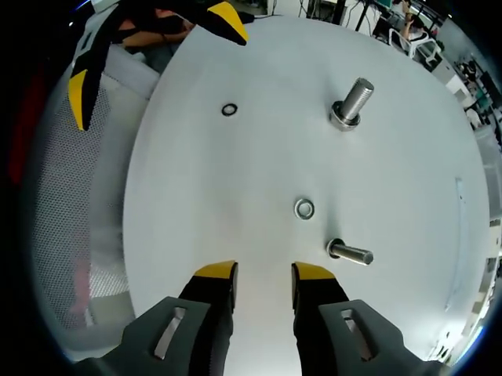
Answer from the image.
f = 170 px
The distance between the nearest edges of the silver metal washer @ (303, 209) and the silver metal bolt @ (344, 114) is 84mm.
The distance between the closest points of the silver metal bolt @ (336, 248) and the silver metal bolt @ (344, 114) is 110mm.
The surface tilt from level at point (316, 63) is 0 degrees.
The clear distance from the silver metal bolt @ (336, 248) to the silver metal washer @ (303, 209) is 29mm.
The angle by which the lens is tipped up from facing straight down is 13 degrees.
